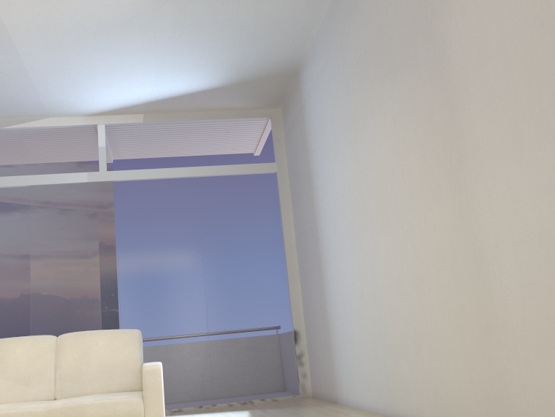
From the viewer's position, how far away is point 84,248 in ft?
24.8

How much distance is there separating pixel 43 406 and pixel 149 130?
4746 mm

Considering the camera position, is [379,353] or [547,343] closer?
[547,343]

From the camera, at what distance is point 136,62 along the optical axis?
6.59 meters

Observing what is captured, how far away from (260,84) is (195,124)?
1.27 meters

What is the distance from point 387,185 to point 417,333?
107cm

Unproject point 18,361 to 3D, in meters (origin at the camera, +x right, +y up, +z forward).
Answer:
(-1.93, -1.14, 4.78)

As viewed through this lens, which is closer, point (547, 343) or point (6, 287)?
point (547, 343)

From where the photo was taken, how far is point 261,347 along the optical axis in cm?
763

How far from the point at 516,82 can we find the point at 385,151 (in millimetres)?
1749

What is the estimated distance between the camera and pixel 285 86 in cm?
764

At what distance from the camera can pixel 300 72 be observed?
712 cm

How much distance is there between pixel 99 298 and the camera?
7454 mm

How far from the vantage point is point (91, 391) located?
4754 mm

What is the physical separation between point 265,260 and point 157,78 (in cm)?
252

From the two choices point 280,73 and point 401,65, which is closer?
point 401,65

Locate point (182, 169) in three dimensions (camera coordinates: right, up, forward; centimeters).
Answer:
(-118, 48, 793)

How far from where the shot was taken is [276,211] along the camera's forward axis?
804 centimetres

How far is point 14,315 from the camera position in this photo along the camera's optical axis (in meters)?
12.7

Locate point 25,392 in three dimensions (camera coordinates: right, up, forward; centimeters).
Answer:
(-184, -134, 468)

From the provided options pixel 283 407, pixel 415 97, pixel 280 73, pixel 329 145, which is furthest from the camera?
pixel 280 73

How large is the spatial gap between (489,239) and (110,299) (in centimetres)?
523

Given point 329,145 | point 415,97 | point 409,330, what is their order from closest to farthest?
point 415,97
point 409,330
point 329,145
